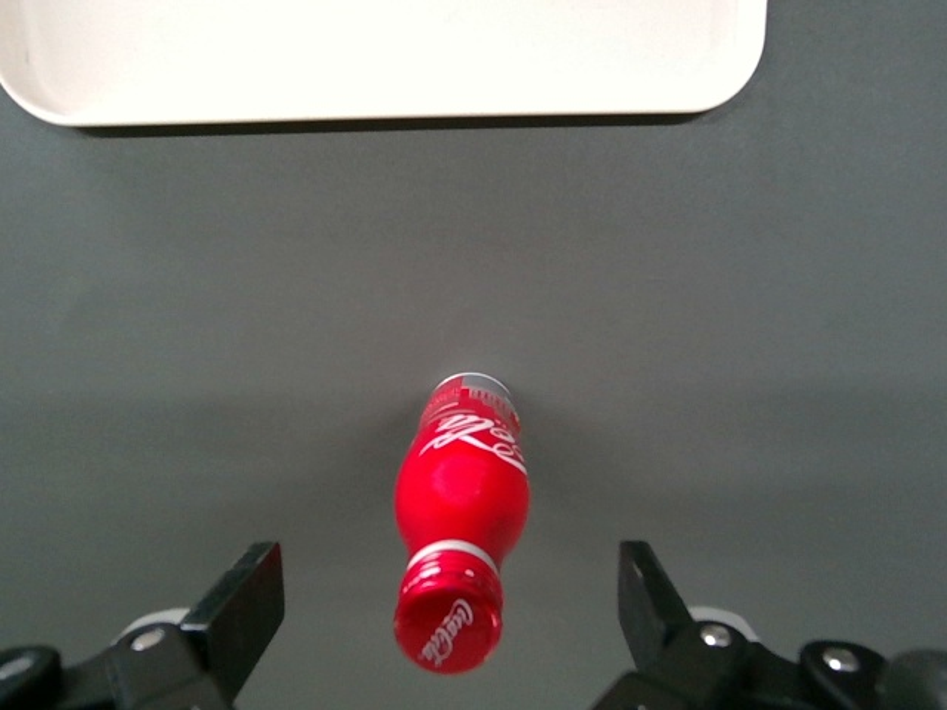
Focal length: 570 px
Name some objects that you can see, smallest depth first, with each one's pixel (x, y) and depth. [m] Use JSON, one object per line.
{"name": "red Coca-Cola bottle", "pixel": [462, 493], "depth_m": 0.187}
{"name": "white tray", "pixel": [74, 62], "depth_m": 0.286}

